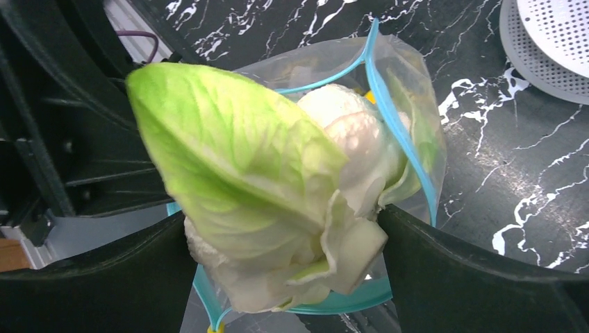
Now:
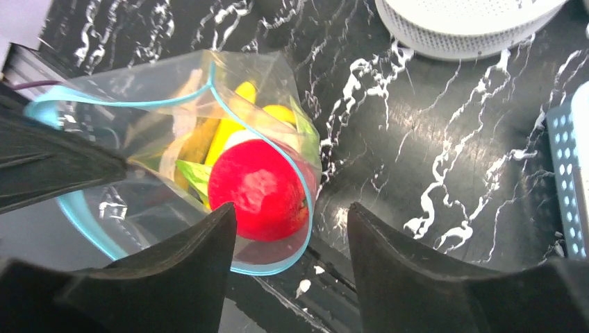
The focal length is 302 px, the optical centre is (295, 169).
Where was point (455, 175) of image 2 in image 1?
[538, 222]
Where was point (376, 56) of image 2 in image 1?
[484, 80]
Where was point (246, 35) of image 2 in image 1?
[348, 25]
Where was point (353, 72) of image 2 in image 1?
[453, 90]
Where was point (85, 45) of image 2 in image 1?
[178, 0]
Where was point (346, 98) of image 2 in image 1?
[439, 115]
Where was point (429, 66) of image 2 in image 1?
[542, 104]
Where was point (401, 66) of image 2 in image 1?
[510, 97]
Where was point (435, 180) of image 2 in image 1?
[514, 222]
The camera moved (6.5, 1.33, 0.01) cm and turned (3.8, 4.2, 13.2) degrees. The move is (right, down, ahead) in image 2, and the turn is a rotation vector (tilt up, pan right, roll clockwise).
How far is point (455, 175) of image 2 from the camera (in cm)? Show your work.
Match in image 1: (538, 222)
Lens distortion: small
With the camera's turn undone = (538, 222) rotated by (-3.8, -4.2, -13.2) degrees = (513, 187)
Shift in x = 513 − 455 = 58 px
Pixels from centre = 513 − 295 = 218 px
Depth = (focal length × move right − pixels from centre × move ahead) ÷ shift = (302 × 6.5 − 218 × 0.01) ÷ 58 = (1963 − 2.18) ÷ 58 = 1960.82 ÷ 58 = 33.8 cm
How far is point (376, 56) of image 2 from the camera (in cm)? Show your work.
Match in image 1: (484, 80)
Lens distortion: small
With the camera's turn undone = (484, 80) rotated by (-3.8, -4.2, -13.2) degrees = (430, 69)
Shift in x = 430 − 376 = 54 px
Pixels from centre = 430 − 295 = 135 px
Depth = (focal length × move right − pixels from centre × move ahead) ÷ shift = (302 × 6.5 − 135 × 0.01) ÷ 54 = (1963 − 1.35) ÷ 54 = 1961.65 ÷ 54 = 36.3 cm
